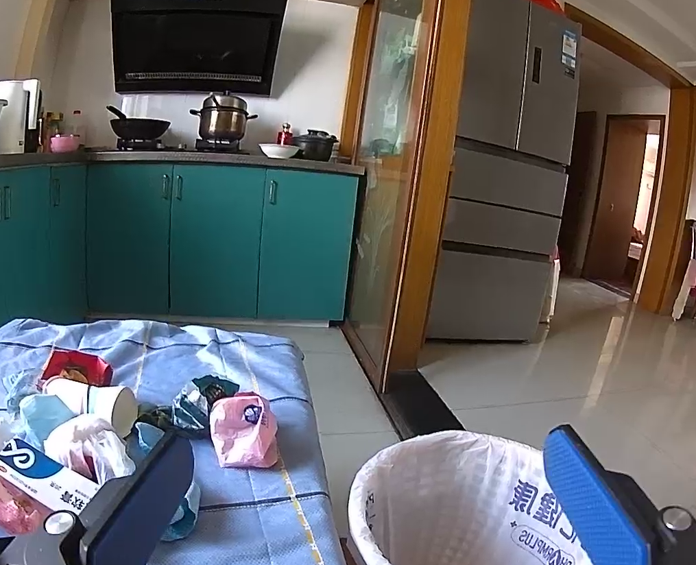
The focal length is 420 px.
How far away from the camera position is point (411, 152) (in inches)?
54.82

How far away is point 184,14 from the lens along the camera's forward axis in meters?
1.663

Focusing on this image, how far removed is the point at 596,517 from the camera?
0.077 m

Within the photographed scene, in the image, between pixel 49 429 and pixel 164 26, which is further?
pixel 164 26

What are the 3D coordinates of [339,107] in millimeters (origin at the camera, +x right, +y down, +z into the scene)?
(-60, -1002, 2271)

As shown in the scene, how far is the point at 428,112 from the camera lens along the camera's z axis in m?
1.290

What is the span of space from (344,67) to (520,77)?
100.2 centimetres

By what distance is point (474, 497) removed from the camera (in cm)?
47.4

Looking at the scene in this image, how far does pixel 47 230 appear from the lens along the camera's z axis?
127.6 cm

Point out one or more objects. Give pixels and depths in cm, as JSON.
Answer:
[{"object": "bin", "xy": [465, 560], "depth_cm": 45.5}]

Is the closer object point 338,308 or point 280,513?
point 280,513

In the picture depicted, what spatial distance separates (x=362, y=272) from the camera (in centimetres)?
185.9

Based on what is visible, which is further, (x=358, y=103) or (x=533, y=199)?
(x=358, y=103)

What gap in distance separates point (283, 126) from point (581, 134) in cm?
381.9

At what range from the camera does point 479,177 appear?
1844 mm

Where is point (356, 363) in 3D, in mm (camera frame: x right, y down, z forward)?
(36, 337, 1752)

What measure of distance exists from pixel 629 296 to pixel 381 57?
3.649 meters

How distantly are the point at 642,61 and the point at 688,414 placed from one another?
317.9 cm
